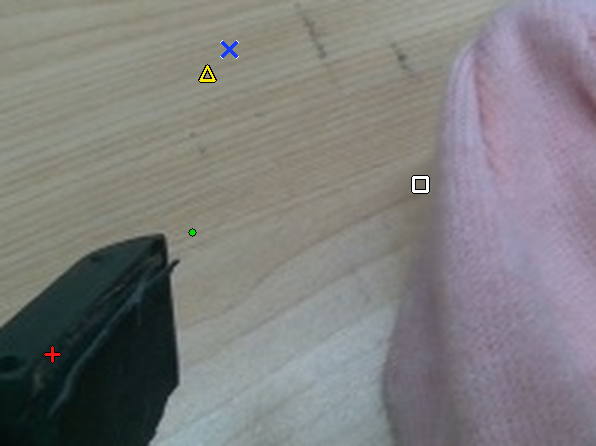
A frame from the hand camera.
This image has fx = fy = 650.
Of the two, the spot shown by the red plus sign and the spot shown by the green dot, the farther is the spot shown by the green dot.
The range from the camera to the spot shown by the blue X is 7in.
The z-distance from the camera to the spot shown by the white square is 7in.
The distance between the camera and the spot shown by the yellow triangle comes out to 7in.
